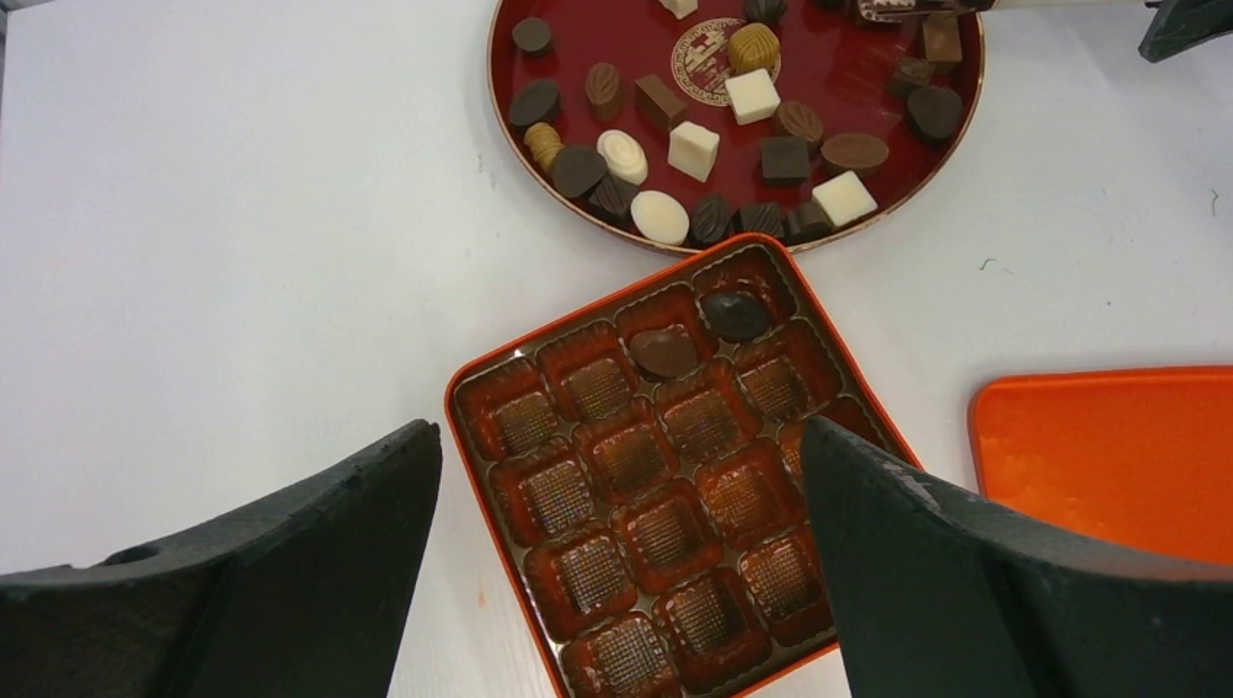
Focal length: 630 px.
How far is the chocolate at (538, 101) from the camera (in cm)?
38.5
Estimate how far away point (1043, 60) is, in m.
0.391
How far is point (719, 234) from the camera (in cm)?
35.3
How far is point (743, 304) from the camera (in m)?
0.327
